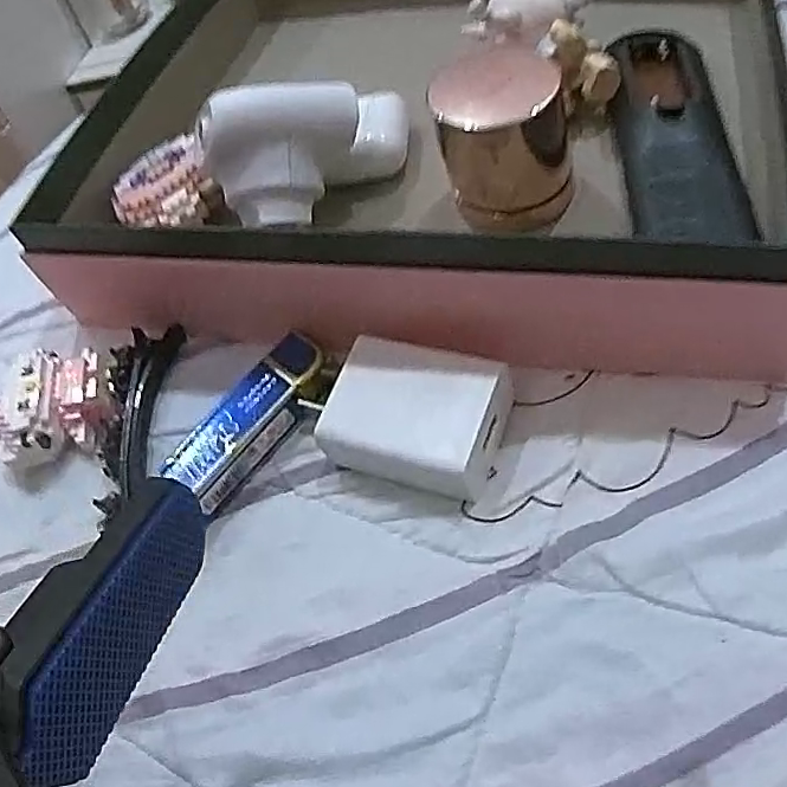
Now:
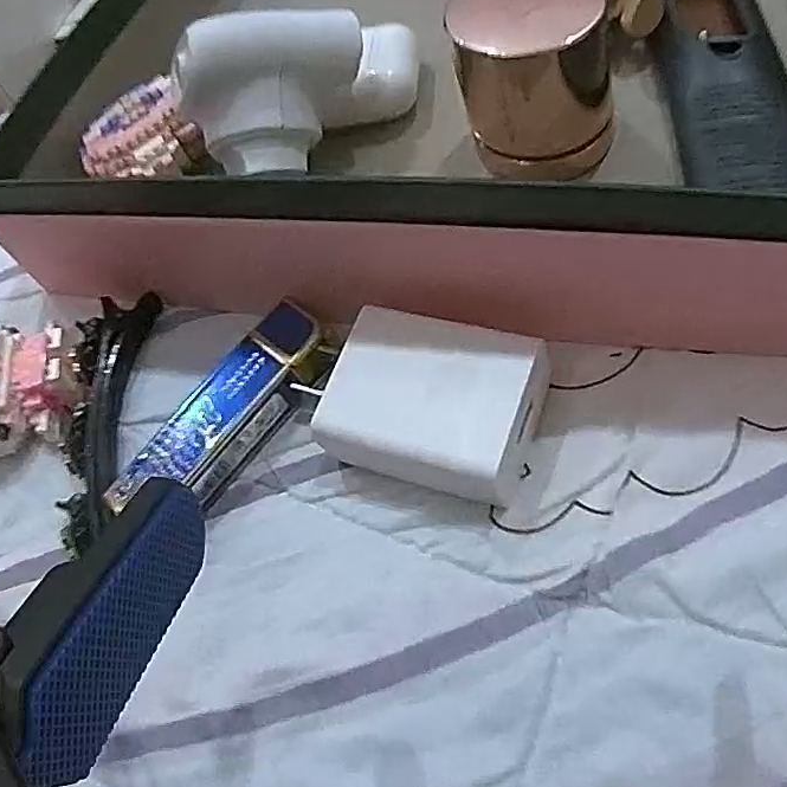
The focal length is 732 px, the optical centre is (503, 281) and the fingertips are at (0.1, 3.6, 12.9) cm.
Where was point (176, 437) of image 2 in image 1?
[200, 445]
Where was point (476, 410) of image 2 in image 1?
[451, 422]
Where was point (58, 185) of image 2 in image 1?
[93, 230]
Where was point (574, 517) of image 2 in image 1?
[531, 509]
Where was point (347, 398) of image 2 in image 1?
[343, 412]
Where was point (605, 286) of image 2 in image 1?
[561, 319]
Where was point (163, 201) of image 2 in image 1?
[186, 246]
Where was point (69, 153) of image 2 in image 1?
[102, 202]
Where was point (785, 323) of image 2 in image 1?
[713, 349]
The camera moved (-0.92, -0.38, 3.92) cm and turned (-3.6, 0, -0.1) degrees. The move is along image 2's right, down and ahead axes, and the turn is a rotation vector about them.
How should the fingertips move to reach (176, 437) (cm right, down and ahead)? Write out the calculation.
In image 1: (200, 445)
Lens distortion: large, but it mostly cancels out here
Corrected for the turn = (200, 445) rotated by (3.6, 0, 0.1) degrees = (203, 397)
Shift in y = 397 - 437 = -40 px
Pixels from centre = 397 - 281 = 116 px
Depth = (focal length * move down - pixels from centre * move ahead) / shift = (732 * (-0.38) - 116 * 3.92) / (-40) = (-278.16 - 454.72) / (-40) = -732.88 / (-40) = 18.3 cm
Right of the camera ≈ -8.9 cm
Down from the camera ≈ 4.3 cm
Offset = (right, down, depth) - fingertips = (-8.9, 4.3, 18.3) - (0.1, 3.6, 12.9) = (-9.0, 0.7, 5.4) cm
Would the fingertips close on that exact spot? no
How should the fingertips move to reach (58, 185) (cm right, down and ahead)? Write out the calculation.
In image 1: (93, 230)
Lens distortion: too large to triangulate
Estimated depth ≈ 18.5 cm
Right of the camera ≈ -13.1 cm
Down from the camera ≈ -2.8 cm
Offset = (right, down, depth) - fingertips = (-13.1, -2.8, 18.5) - (0.1, 3.6, 12.9) = (-13.2, -6.4, 5.6) cm
Would the fingertips close on that exact spot? no
